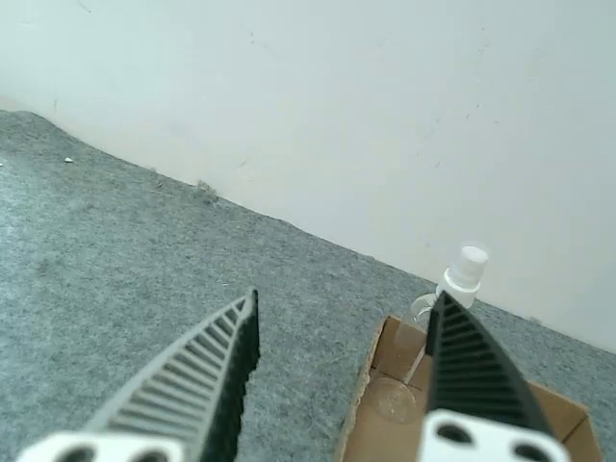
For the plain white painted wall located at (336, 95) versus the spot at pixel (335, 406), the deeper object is the plain white painted wall located at (336, 95).
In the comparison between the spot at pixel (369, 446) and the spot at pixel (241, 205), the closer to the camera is the spot at pixel (369, 446).
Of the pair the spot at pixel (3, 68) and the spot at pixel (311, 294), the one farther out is the spot at pixel (3, 68).
